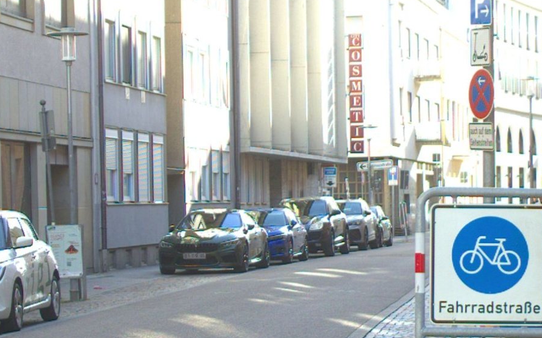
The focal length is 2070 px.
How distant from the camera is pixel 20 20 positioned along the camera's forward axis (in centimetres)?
3826

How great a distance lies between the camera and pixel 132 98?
4662 cm

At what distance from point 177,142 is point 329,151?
22060 millimetres

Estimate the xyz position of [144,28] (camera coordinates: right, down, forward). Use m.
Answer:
(-2.94, -3.25, 48.25)

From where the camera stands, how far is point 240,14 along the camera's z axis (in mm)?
59768

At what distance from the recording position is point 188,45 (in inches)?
2147

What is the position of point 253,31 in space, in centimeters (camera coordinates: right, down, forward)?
(-52, -405, 6159)

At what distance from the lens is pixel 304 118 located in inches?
2706

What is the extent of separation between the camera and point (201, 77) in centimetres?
5448

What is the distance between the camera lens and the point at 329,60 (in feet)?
249

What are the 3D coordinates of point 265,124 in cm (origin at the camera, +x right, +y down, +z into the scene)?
(-16, -132, 6171)

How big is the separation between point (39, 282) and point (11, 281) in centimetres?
77

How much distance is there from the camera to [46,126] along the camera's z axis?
3979cm

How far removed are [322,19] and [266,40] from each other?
35.7ft

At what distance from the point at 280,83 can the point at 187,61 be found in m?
11.1

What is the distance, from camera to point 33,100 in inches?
1535
